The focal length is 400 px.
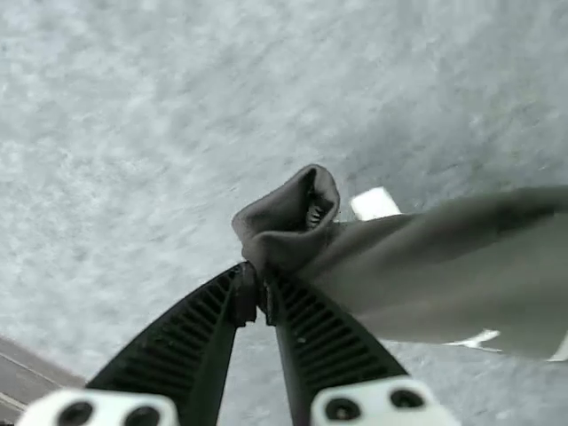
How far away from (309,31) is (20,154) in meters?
0.141

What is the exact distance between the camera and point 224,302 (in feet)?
0.360

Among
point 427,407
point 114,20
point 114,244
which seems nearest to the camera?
point 427,407

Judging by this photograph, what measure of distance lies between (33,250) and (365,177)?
6.63 inches

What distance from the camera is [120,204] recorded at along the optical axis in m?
0.194

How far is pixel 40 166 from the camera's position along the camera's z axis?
18.8 cm

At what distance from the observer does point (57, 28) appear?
0.166 meters

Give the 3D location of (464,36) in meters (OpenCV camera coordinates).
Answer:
(0.076, -0.069, 0.162)

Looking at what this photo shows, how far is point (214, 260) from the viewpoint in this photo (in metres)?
0.202

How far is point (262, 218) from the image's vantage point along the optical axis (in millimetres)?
148

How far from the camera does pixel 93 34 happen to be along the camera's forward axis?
16.6cm

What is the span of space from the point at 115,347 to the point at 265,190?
0.127 metres

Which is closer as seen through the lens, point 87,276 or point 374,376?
point 374,376

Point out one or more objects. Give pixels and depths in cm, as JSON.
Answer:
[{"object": "white tag", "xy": [373, 202], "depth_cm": 18.8}]

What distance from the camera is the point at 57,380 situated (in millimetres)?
234

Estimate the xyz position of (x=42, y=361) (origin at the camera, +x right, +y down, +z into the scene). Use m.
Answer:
(-0.132, 0.087, 0.231)

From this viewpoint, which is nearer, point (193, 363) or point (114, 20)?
point (193, 363)
